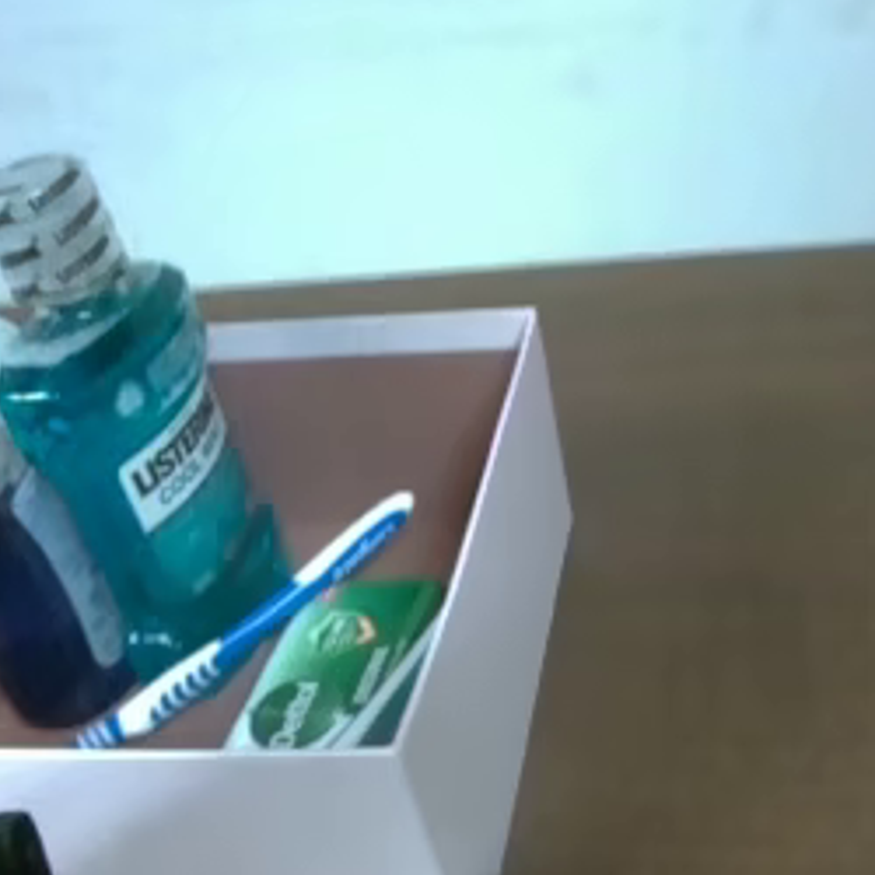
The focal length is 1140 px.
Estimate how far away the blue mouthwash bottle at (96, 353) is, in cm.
35.3
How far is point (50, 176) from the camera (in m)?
0.315
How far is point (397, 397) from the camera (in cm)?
41.2
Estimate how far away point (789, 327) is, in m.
0.542
